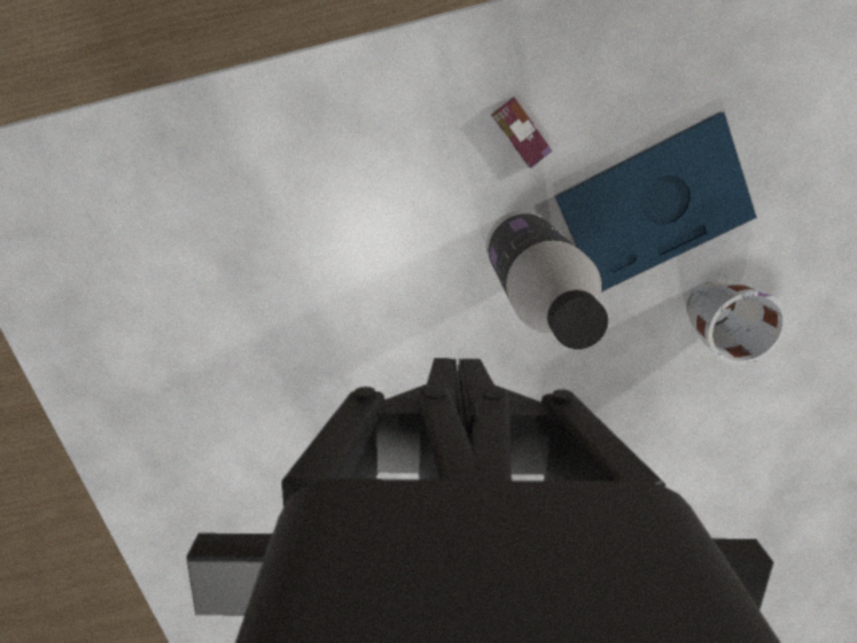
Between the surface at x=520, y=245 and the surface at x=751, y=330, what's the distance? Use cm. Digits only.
23.4

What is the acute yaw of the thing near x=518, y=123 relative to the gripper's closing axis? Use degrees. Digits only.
50

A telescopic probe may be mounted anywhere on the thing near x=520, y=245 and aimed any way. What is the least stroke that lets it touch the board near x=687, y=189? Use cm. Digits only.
1.2

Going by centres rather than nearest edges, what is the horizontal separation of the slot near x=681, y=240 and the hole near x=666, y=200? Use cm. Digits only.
3.7

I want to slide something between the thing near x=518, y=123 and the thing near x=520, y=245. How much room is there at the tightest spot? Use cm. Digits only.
3.4

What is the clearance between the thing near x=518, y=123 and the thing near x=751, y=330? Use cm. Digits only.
17.0

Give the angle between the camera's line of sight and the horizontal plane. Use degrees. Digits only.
69

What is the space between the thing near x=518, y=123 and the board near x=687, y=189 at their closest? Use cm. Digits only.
3.1

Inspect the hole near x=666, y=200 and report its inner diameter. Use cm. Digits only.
3.9

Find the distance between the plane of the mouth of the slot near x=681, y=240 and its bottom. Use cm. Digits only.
0.5

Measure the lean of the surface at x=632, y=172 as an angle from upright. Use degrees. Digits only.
90

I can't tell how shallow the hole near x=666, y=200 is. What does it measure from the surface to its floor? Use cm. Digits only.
0.4

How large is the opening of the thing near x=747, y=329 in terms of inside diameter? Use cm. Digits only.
5.4

